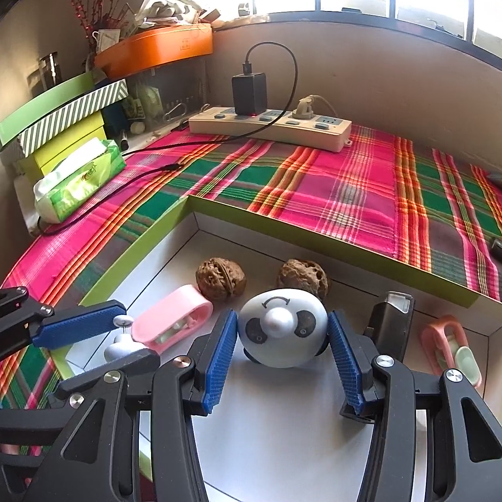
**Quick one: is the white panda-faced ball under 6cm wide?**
Yep

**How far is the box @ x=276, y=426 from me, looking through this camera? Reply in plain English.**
About 9.8cm.

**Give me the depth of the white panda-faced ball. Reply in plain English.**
Roughly 10.8cm from the viewpoint.

